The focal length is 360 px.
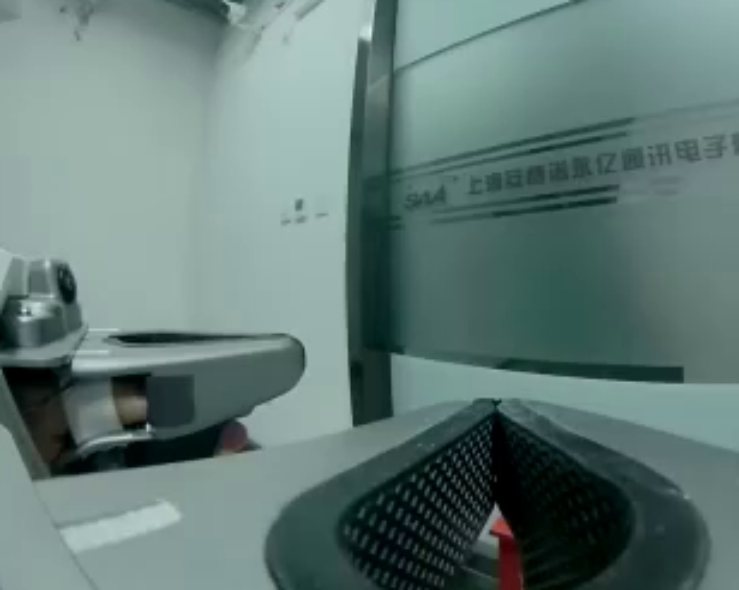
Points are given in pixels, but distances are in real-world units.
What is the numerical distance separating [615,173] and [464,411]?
85.5 centimetres

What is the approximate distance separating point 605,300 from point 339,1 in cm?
181.2

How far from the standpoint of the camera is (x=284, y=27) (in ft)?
6.345

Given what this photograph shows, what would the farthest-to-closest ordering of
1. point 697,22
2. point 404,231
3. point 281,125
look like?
point 281,125 > point 404,231 > point 697,22

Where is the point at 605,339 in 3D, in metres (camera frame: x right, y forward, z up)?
(0.549, 0.747, -0.128)

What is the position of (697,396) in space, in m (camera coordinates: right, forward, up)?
(0.691, 0.588, -0.268)

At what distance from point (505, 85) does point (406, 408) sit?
1113 millimetres

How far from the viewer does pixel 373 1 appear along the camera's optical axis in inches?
48.43

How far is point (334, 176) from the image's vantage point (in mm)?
1434

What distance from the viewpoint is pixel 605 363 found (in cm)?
75.1

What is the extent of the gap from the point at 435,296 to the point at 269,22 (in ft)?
7.394

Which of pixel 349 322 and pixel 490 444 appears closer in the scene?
pixel 490 444

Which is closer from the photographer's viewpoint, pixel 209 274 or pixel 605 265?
pixel 605 265

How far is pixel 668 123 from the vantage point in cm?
56.9

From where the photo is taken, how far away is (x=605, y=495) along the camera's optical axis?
64 mm

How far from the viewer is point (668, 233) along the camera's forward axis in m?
0.607

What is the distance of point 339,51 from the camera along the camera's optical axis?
4.756 ft

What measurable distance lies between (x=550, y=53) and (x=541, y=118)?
0.205 metres

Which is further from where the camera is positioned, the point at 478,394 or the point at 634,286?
the point at 478,394

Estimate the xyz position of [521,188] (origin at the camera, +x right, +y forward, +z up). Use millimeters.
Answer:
(402, 886, 286)

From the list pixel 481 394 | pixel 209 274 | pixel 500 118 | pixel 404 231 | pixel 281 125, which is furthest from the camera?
pixel 209 274

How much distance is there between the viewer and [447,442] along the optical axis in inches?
3.68

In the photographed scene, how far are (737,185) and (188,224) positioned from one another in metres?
3.470
